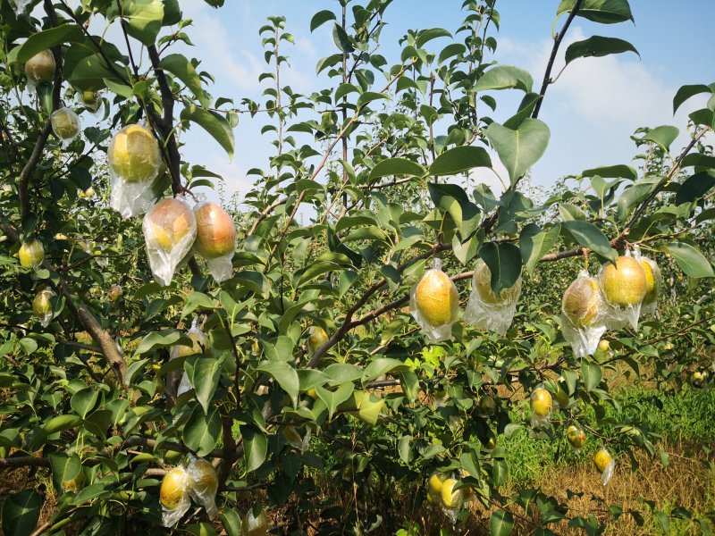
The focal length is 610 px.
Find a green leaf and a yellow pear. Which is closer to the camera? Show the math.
Green leaf: at (46, 42), depth ≈ 76.6 cm
Yellow pear: at (437, 298), depth ≈ 99.4 cm
Comparison: 76.6 < 99.4
Answer: green leaf
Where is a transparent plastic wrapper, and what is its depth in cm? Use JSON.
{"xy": [132, 170], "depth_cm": 87.8}
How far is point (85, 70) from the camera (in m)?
0.82
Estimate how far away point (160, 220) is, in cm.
89.8
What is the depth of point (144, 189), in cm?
90.6
